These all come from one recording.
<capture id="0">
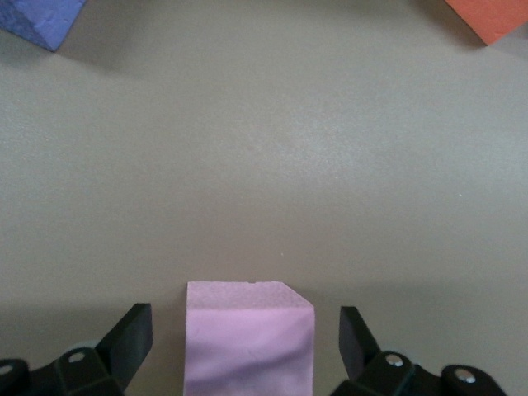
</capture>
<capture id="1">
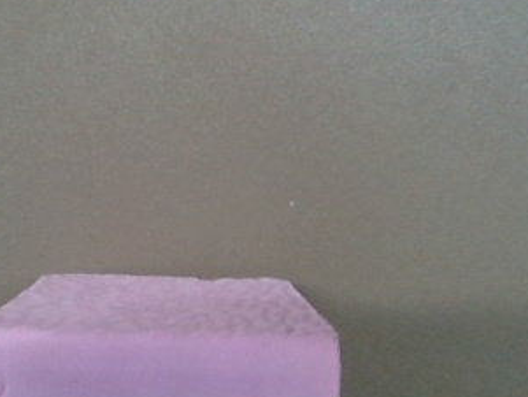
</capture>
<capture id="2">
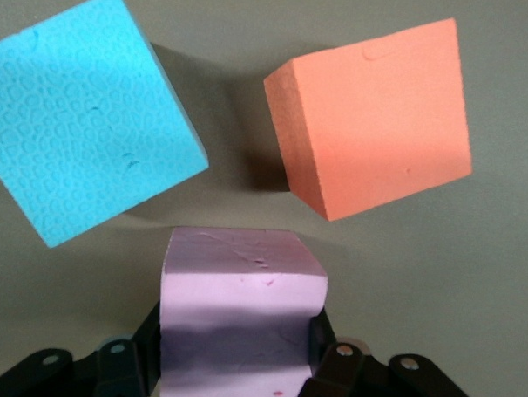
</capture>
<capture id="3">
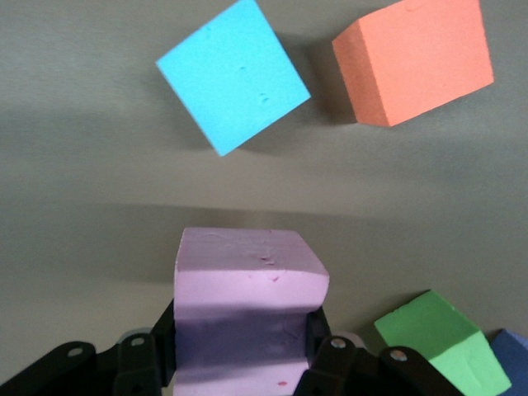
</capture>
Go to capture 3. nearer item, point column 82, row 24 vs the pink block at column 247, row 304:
the pink block at column 247, row 304
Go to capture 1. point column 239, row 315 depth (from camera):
13 cm
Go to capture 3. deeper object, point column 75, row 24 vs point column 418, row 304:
point column 418, row 304
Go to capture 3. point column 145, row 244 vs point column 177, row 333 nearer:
point column 177, row 333
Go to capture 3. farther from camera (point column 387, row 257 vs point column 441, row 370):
point column 387, row 257
